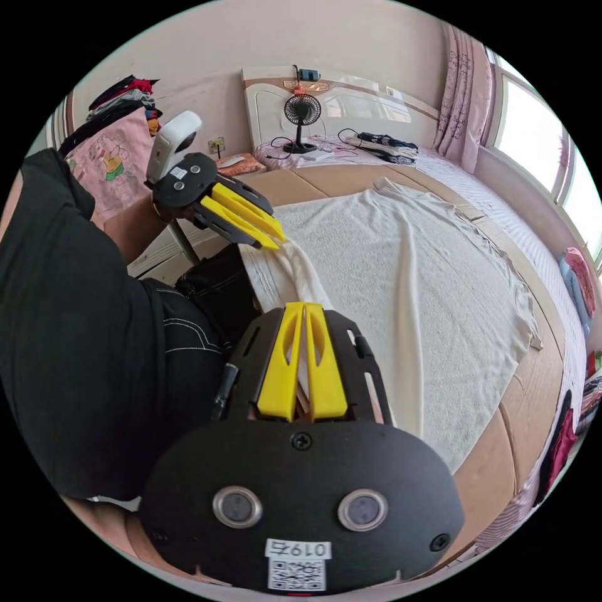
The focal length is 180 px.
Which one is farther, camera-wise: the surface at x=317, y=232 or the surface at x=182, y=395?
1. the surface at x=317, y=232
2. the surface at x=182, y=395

1

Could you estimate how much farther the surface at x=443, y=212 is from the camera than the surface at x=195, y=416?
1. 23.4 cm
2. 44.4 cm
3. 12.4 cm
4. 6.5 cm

1

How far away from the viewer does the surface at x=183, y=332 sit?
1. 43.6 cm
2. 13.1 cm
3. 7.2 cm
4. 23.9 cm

4

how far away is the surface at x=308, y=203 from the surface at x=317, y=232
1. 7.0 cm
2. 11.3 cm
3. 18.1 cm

2

